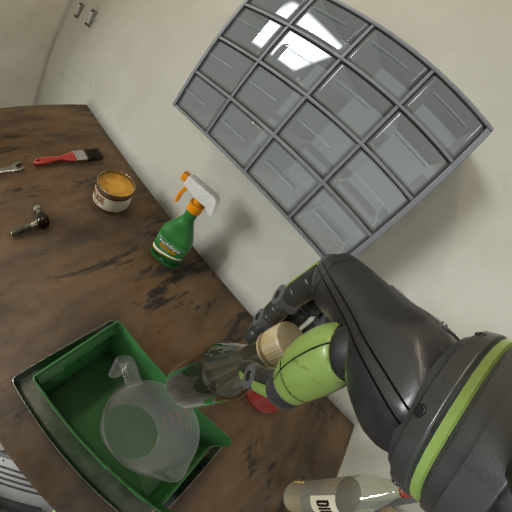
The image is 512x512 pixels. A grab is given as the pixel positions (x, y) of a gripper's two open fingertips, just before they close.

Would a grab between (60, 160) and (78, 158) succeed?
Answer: No

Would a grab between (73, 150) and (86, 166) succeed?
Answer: Yes

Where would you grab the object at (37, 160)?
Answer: [[66, 151], [80, 167]]

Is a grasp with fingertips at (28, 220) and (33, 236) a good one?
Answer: Yes

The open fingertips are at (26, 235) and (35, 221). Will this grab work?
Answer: No

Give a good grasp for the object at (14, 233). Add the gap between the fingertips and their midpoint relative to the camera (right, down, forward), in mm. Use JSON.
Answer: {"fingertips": [[24, 220], [43, 237]], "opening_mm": 68, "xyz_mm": [-464, -57, 400]}

